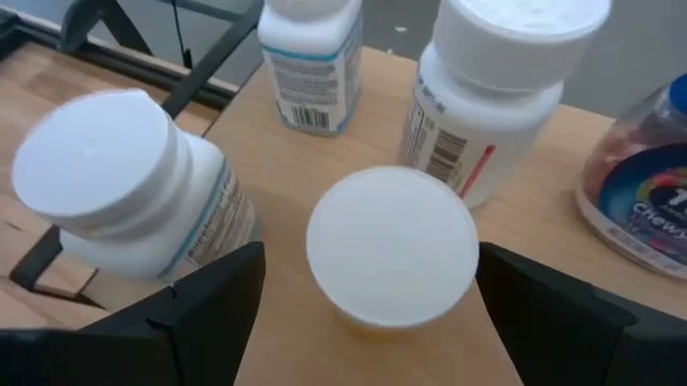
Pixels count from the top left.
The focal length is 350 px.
pre-approach gripper alignment for the white cap at (392, 246)	3 millimeters to the right / 11 millimeters up
the white bottle at (507, 47) lateral displacement from the gripper axis	34 millimeters to the right
vertical error from the gripper's centerline to the white bottle at (507, 47), wrist view	61 millimeters up
